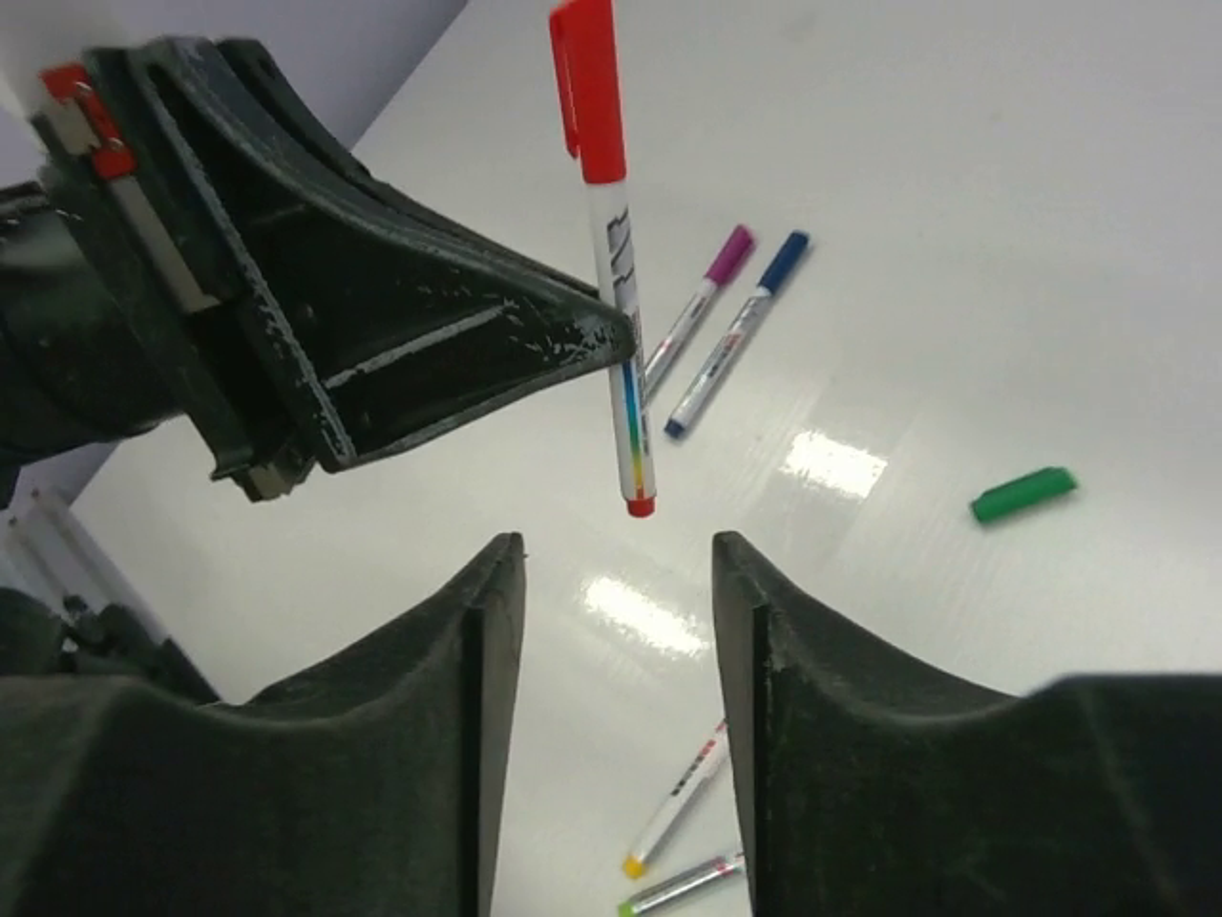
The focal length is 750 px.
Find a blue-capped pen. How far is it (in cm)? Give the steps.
Location: (715, 371)
Edges: (672, 436), (804, 233)
Span in pixels = sqrt((804 - 672)**2 + (436 - 233)**2) = 242 px
Actual span ~ 14.1 cm
Depth = focal length * actual span / span in pixels = 750 * 14.1 / 242 = 43.7 cm
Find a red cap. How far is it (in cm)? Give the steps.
Location: (592, 113)
Edges: (559, 94), (616, 89)
Span in pixels = sqrt((616 - 559)**2 + (94 - 89)**2) = 57 px
Actual span ~ 1.3 cm
Depth = focal length * actual span / span in pixels = 750 * 1.3 / 57 = 17.1 cm
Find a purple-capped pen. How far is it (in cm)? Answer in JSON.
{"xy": [739, 243], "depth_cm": 44.3}
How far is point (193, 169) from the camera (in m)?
0.15
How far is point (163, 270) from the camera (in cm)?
15.3
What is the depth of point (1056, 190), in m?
0.39
